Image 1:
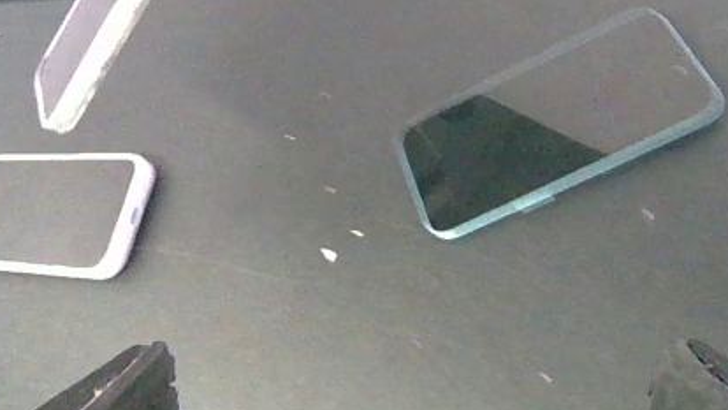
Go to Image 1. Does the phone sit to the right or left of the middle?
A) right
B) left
A

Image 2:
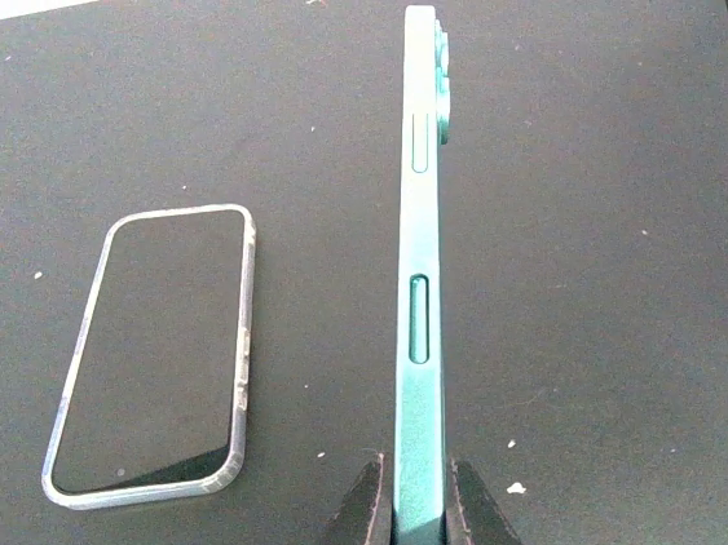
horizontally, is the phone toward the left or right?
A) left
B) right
A

